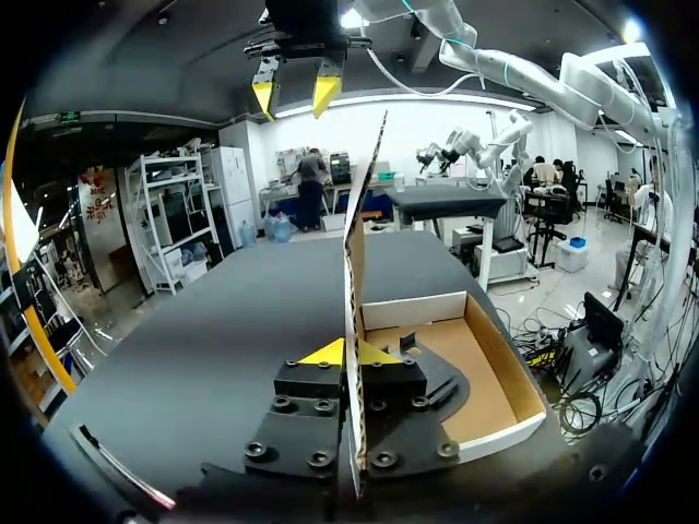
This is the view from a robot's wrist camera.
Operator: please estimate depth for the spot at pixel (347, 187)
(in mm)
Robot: Looks like 4328 millimeters.
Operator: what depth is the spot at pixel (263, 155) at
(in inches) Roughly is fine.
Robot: Estimated at 184 inches.
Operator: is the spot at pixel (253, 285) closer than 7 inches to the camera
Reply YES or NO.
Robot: NO
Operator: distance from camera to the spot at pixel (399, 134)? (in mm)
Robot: The spot at pixel (399, 134) sits about 4243 millimeters away.
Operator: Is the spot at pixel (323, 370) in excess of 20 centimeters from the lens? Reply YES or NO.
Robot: NO
